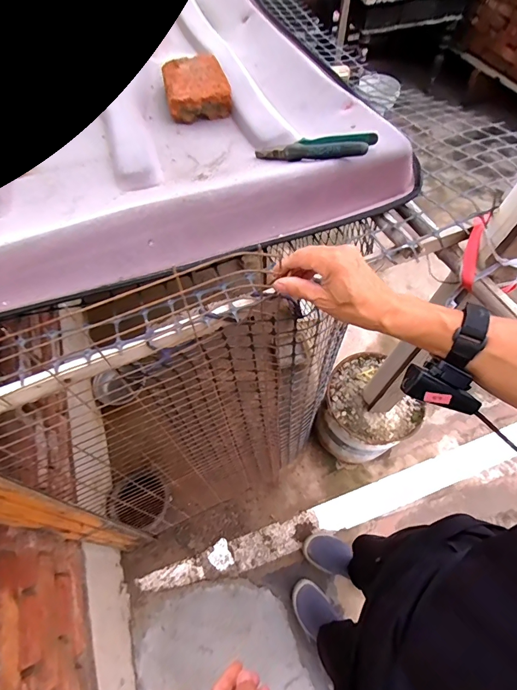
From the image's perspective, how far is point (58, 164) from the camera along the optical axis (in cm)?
64.7

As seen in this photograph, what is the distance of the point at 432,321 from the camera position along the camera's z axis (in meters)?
0.361

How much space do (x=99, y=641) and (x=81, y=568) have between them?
6.81 inches

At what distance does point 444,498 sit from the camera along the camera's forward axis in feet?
4.187

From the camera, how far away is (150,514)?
3.485 ft

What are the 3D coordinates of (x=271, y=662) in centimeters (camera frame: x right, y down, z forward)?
(3.7, 91.4, 106.6)

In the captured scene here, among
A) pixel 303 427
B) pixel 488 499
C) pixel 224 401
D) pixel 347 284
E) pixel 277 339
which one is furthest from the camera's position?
pixel 488 499

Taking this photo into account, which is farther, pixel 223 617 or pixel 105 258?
pixel 223 617

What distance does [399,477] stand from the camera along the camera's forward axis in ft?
4.356

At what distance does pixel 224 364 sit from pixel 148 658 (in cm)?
98.8

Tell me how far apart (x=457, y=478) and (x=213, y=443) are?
96.0 cm

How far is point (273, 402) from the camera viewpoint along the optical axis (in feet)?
2.434

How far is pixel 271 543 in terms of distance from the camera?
1219 mm

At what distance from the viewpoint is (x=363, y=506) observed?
128.2 centimetres

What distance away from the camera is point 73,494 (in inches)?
41.00

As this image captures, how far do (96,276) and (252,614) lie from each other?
1132 mm

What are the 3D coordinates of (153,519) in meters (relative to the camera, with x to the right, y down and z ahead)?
(-0.307, 0.509, 1.079)

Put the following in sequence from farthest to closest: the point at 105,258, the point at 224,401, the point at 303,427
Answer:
the point at 303,427 → the point at 224,401 → the point at 105,258

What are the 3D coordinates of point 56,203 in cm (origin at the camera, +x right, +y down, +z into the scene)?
(-31.2, -21.8, 57.2)

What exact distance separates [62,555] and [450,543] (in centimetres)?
86.9

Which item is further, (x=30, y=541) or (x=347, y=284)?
(x=30, y=541)

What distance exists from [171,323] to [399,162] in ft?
1.338
